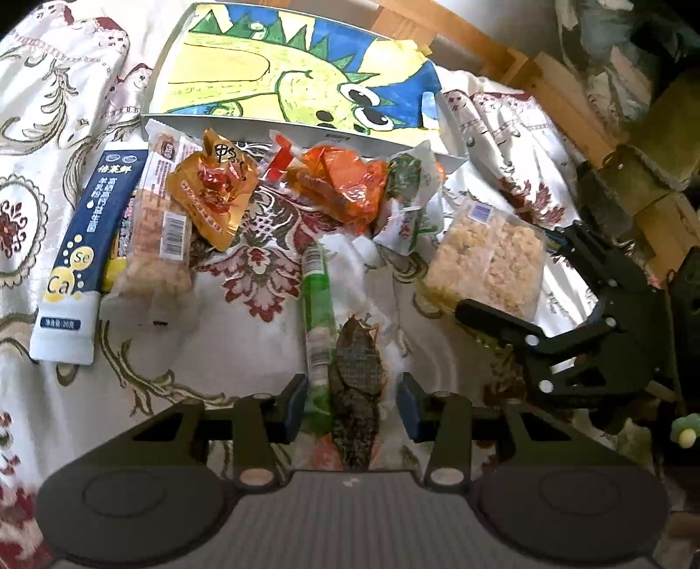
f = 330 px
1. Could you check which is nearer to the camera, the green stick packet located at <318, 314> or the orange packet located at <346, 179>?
The green stick packet is nearer the lens.
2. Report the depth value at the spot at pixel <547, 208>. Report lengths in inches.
I'd estimate 15.4 in.
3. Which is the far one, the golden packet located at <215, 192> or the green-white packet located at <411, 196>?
Probably the green-white packet.
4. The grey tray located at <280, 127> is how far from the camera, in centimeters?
Estimated at 25.0 cm.
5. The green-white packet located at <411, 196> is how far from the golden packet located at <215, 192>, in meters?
Just about 0.150 m.
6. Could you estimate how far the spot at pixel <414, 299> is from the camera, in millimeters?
244 mm or so.
